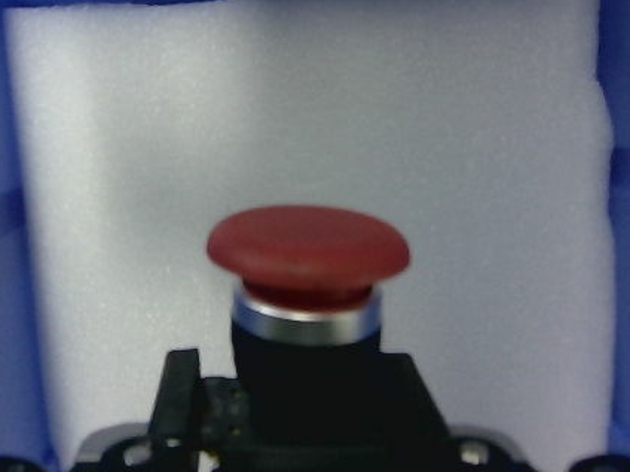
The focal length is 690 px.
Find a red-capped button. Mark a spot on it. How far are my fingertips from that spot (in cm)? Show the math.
Where the fingertips would meet: pixel (298, 389), depth ≈ 16.0 cm
Red-capped button: pixel (297, 257), depth ≈ 14.0 cm
Forward = object depth − fingertip depth = 14.0 − 16.0 = -2.0 cm
Right of the fingertips ≈ -0.2 cm
Down from the fingertips ≈ -3.4 cm
Distance = √(forward² + right² + down²) = √((-2.0)² + (-0.2)² + (-3.4)²) = 3.9 cm
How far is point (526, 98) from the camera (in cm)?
19.8
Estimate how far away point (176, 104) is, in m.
0.20
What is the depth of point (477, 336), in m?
0.21
